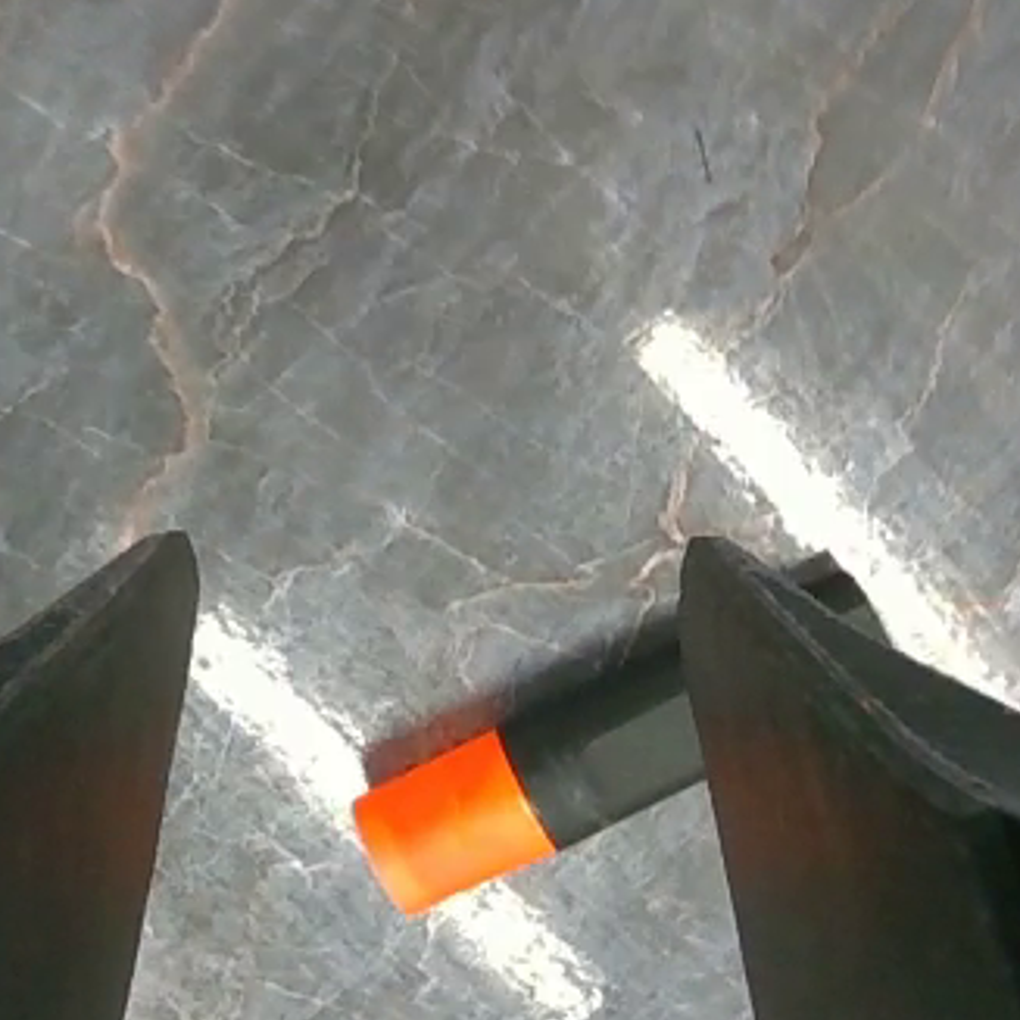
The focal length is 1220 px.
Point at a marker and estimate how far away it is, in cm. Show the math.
Location: (591, 756)
Edge pixels: (508, 718), (580, 839)
Apparent size = sqrt((580 - 508)^2 + (839 - 718)^2) = 141 px
Real size ≈ 2.6 cm
Distance from the camera = focal length * real size / apparent size = 1220 * 2.6 / 141 = 22.5 cm
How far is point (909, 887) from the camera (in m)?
0.077
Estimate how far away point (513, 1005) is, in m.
0.253
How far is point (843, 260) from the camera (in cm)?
22.2
